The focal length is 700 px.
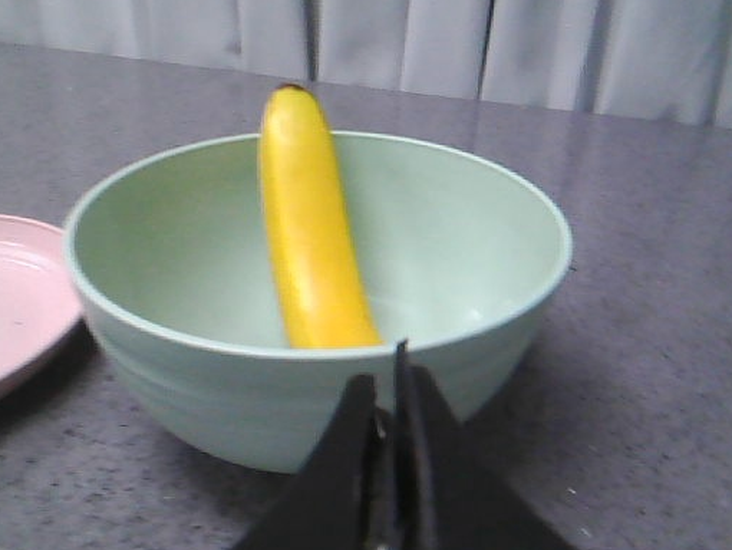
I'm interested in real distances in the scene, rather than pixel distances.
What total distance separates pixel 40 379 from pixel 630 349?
0.30 metres

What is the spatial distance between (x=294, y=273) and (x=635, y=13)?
0.54m

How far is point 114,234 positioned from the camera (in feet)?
1.00

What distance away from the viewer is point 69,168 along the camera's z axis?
564mm

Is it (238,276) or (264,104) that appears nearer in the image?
(238,276)

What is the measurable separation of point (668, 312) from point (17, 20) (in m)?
0.84

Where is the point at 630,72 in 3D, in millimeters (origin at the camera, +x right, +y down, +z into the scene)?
(273, -208, 716)

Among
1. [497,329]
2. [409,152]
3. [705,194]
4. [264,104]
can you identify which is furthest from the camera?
[264,104]

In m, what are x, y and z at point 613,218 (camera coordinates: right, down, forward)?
(0.183, -0.041, 0.519)

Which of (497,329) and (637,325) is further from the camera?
(637,325)

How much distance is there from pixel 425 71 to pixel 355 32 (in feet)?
0.29

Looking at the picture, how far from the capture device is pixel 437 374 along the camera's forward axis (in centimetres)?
22.2

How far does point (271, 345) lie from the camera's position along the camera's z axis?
352 mm

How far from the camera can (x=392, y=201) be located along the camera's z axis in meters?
0.38

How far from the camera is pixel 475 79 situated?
76.4 cm

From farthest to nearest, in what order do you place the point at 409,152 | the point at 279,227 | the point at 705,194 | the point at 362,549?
the point at 705,194, the point at 409,152, the point at 279,227, the point at 362,549

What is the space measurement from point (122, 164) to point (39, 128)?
0.12m

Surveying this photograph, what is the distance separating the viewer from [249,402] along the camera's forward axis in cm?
22.0

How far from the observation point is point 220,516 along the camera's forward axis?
0.912 ft

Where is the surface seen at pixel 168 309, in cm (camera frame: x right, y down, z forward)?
(-9.1, 1.6, 33.0)

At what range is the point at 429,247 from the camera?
0.37 metres

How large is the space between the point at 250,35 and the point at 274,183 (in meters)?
0.54

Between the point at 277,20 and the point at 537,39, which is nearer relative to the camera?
the point at 537,39
